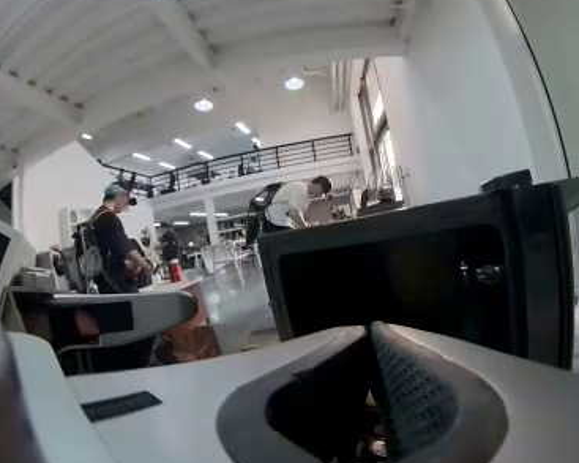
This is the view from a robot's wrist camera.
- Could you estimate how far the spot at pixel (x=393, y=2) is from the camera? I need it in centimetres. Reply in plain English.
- 154.3 centimeters or so.
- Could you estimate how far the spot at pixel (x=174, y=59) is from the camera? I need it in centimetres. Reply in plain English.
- 228.0 centimeters or so.
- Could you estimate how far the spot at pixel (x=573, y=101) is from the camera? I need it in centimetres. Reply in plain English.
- 50.2 centimeters or so.
